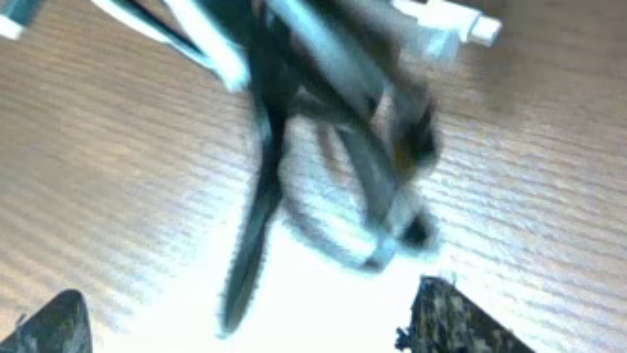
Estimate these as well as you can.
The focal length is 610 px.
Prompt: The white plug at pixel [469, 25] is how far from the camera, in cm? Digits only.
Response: 19.8

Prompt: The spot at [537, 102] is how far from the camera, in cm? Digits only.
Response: 19.5

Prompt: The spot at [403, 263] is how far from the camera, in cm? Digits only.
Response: 21.3

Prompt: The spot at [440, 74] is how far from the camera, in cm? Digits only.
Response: 20.2

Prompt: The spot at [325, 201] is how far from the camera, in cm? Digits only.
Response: 21.9

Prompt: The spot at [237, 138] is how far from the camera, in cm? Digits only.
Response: 22.7

